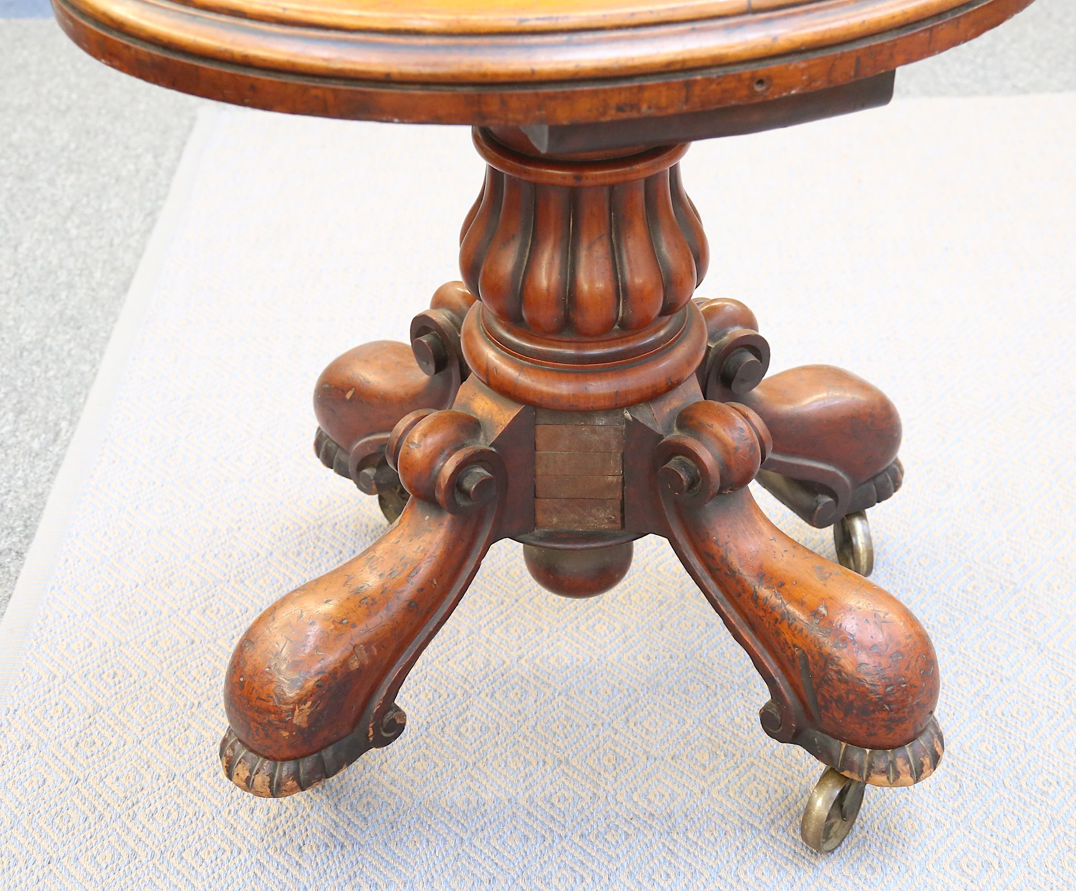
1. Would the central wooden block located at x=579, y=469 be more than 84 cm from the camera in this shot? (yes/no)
Yes
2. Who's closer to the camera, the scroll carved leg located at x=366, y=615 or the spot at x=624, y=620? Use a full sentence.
Of the scroll carved leg located at x=366, y=615 and the spot at x=624, y=620, the camera is closer to the scroll carved leg located at x=366, y=615.
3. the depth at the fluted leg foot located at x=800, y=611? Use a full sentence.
Relative to the camera, the fluted leg foot located at x=800, y=611 sits at a depth of 159 cm.
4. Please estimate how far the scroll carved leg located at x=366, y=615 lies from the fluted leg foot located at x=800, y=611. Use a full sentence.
The Euclidean distance from the scroll carved leg located at x=366, y=615 to the fluted leg foot located at x=800, y=611 measures 35 cm.
